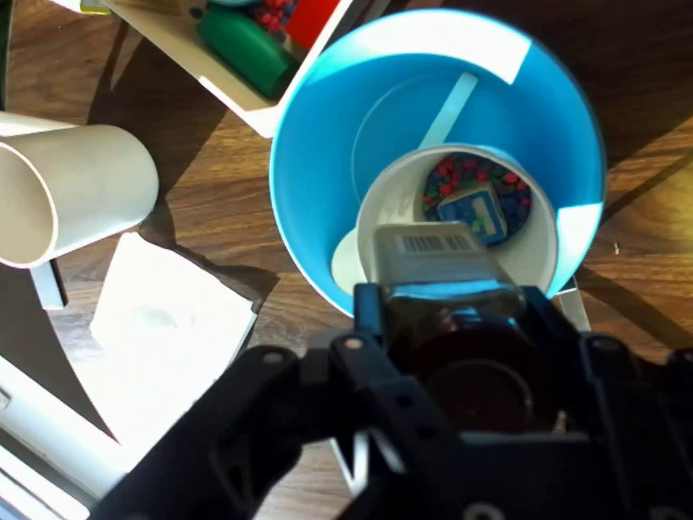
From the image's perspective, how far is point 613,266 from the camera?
1.066 ft

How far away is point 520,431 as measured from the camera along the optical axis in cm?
12.9

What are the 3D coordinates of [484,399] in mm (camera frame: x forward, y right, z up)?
(128, 33, -34)

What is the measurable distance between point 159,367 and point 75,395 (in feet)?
1.63

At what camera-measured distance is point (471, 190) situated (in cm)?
30.8

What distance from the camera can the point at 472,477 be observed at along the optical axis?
7.6 cm

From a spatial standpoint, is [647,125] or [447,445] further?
[647,125]

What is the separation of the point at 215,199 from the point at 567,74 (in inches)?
10.07

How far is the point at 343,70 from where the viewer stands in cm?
28.8

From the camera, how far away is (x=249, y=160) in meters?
0.38

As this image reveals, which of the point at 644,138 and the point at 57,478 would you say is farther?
the point at 57,478

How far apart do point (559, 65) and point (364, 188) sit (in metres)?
0.15

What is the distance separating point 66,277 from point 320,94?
12.23 inches

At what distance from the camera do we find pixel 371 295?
154 millimetres

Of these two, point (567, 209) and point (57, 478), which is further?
point (57, 478)

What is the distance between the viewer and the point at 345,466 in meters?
0.12

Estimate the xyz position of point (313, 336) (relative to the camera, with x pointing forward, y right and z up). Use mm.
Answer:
(410, -25, -60)

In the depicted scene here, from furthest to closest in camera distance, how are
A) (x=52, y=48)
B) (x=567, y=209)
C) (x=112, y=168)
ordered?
(x=52, y=48) → (x=112, y=168) → (x=567, y=209)

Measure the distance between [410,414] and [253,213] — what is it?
31.5 cm

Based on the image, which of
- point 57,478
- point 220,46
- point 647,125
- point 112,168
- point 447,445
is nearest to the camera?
point 447,445

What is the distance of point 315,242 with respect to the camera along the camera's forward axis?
330 millimetres

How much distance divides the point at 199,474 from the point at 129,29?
1.220 feet

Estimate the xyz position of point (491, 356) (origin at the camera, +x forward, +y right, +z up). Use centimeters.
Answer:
(12.7, 3.5, -2.3)
